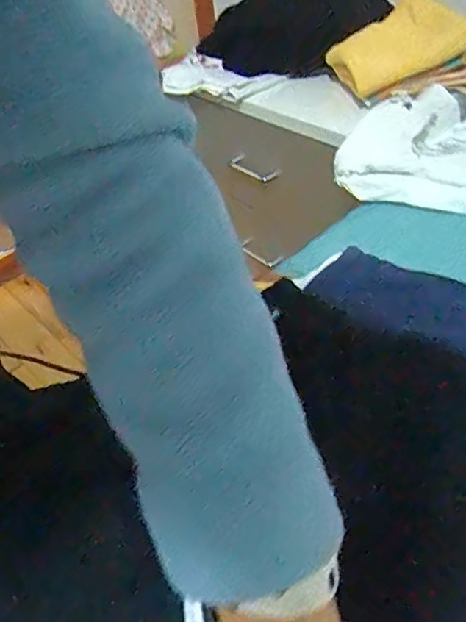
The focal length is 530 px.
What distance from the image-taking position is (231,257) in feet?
0.670

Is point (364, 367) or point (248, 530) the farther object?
point (364, 367)

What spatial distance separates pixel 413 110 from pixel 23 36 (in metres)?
0.698

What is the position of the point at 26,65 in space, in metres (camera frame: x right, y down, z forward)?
(-0.075, -0.089, 0.185)

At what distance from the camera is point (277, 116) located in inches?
35.88

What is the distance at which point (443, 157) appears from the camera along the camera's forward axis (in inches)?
29.00

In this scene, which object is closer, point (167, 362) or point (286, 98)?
point (167, 362)

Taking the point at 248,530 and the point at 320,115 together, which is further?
the point at 320,115

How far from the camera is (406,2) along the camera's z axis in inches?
33.99

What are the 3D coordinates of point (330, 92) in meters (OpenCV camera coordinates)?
(0.173, -0.390, 0.929)

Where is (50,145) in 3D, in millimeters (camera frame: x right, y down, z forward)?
(-71, -64, 199)

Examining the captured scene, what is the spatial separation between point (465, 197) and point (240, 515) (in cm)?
59.7

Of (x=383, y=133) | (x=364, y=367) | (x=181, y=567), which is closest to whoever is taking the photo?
(x=181, y=567)

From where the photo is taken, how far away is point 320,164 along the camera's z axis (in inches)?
33.54

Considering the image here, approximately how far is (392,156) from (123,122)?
68.0 centimetres

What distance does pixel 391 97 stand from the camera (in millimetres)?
806

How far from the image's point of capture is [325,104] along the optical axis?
945mm

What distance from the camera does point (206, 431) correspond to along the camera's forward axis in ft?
0.653

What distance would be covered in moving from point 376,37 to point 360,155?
20.6 cm

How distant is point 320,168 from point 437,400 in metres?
0.584

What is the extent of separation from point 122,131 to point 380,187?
57.5cm

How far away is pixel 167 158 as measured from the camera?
20.1 cm

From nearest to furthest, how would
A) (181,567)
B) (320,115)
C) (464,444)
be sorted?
1. (181,567)
2. (464,444)
3. (320,115)
